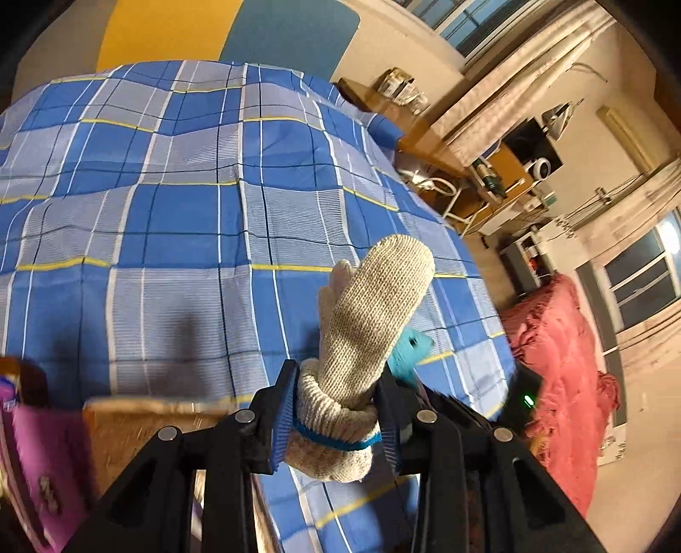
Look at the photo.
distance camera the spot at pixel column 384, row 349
102 mm
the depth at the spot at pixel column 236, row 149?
383 mm
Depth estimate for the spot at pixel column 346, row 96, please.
844 mm
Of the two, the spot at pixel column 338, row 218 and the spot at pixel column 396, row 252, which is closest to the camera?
the spot at pixel column 396, row 252
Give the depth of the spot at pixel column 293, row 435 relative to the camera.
103 mm
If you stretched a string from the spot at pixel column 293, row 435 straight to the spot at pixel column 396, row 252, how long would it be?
91 mm
